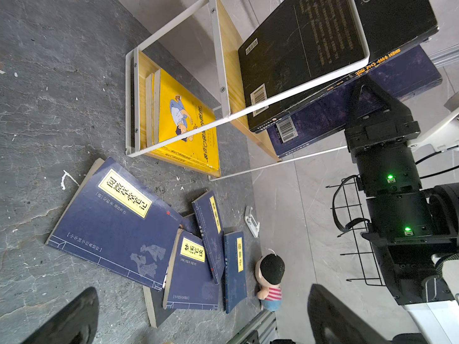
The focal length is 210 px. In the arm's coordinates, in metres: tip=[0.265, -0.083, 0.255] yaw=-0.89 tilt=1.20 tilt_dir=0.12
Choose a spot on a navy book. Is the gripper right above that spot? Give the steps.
Navy book: pixel (117, 224)
Where the gripper would land: (11, 295)
Offset right in the image ≈ 0.098 m
Offset up in the image ≈ 0.087 m
Image right, in the arm's axes = (cos(yaw), sin(yaw)) = (cos(-0.89), sin(-0.89)) = (0.629, -0.777)
Image up, in the arm's axes = (-sin(yaw), cos(yaw)) = (0.777, 0.629)
Move = offset right × image right + offset up × image up = 0.098 × (0.629, -0.777) + 0.087 × (0.777, 0.629) = (0.129, -0.021) m
Target = tip + move = (0.265, -0.083) + (0.129, -0.021) = (0.394, -0.104) m
Distance to move = √(0.129² + (-0.021)²) = 0.131 m
Lined up (within 0.02 m)? 0.131 ≥ 0.02, so no
